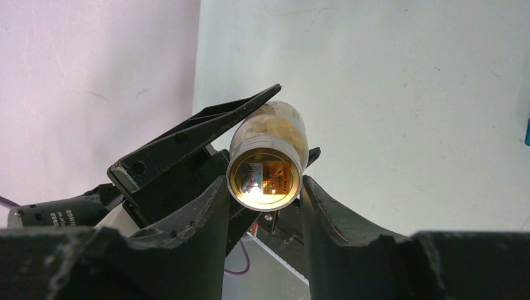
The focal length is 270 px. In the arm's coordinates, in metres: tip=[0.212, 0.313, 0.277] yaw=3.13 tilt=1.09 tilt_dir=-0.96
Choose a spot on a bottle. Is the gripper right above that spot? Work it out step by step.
Bottle: at (269, 149)
Going straight down, the gripper lands at: (266, 182)
Error right in the picture ≈ 0.012 m
Error up in the picture ≈ 0.019 m
Picture right, in the arm's axes = (cos(yaw), sin(yaw)) = (cos(3.13), sin(3.13)) = (-1.000, 0.012)
Picture up, in the arm's axes = (-sin(yaw), cos(yaw)) = (-0.012, -1.000)
Move = error right · picture right + error up · picture up = 0.012 · (-1.000, 0.012) + 0.019 · (-0.012, -1.000) = (-0.012, -0.019) m
New position = tip + move = (0.212, 0.313) + (-0.012, -0.019) = (0.200, 0.294) m
Distance to move = √((-0.012)² + (-0.019)²) = 0.022 m
Lined up (within 0.02 m)? 0.022 ≥ 0.02, so no
